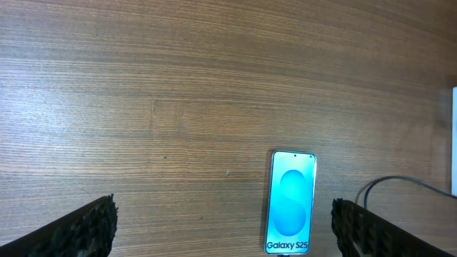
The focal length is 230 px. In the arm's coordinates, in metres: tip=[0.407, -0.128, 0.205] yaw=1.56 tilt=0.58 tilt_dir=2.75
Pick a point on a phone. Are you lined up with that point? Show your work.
Phone: pixel (294, 165)
Where the gripper would land: (188, 166)
Gap right in the picture ≈ 0.151 m
Gap up in the picture ≈ 0.002 m
Picture right, in the arm's axes = (cos(yaw), sin(yaw)) = (cos(1.56), sin(1.56)) = (0.011, 1.000)
Picture up, in the arm's axes = (-sin(yaw), cos(yaw)) = (-1.000, 0.011)
Move = gap right × picture right + gap up × picture up = 0.151 × (0.011, 1.000) + 0.002 × (-1.000, 0.011) = (0.000, 0.151) m
New position = tip + move = (0.407, -0.128) + (0.000, 0.151) = (0.407, 0.023) m
Distance to move = √(0.000² + 0.151²) = 0.151 m
Lined up (within 0.02 m)? 0.151 ≥ 0.02, so no
